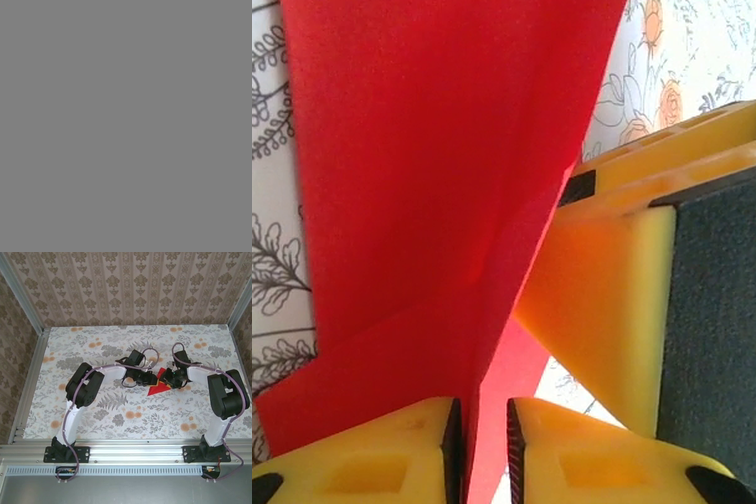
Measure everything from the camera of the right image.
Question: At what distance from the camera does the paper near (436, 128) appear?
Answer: The camera is 8.8 cm from the paper near (436, 128).

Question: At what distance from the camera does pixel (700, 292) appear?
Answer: The camera is 6.6 cm from pixel (700, 292).

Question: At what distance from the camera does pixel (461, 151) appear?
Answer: The camera is 9.0 cm from pixel (461, 151).

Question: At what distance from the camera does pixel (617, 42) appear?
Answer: The camera is 15.8 cm from pixel (617, 42).

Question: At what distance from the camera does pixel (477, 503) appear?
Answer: The camera is 12.2 cm from pixel (477, 503).

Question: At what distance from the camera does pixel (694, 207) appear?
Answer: The camera is 6.3 cm from pixel (694, 207).

